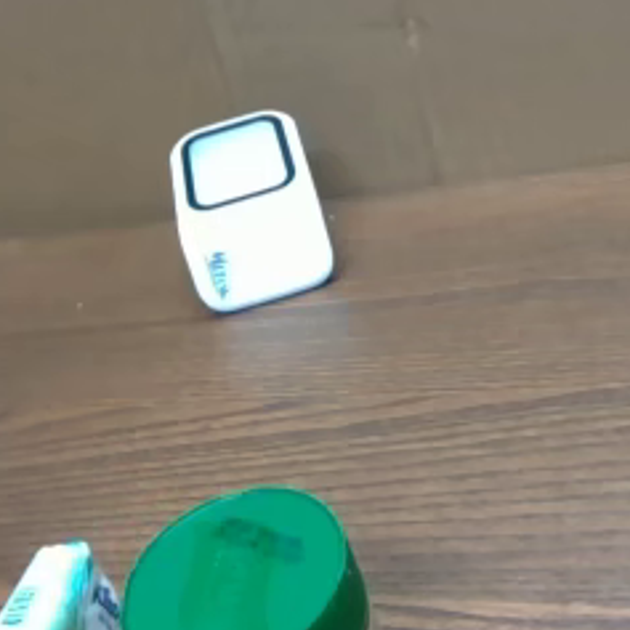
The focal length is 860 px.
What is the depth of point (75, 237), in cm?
75.6
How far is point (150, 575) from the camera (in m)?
0.244
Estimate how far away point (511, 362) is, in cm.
43.2
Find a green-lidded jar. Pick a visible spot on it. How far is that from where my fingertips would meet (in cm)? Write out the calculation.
Where the fingertips would meet: pixel (338, 552), depth: about 9.5 cm
Green-lidded jar: pixel (251, 628), depth: about 21.9 cm
Ahead = object depth - fingertip depth = 21.9 - 9.5 = 12.4 cm
Right of the fingertips: about -2.3 cm
Down from the fingertips: about 6.6 cm
Distance = sqrt(ahead^2 + right^2 + down^2) = sqrt(12.4^2 + (-2.3)^2 + 6.6^2) = 14.2 cm
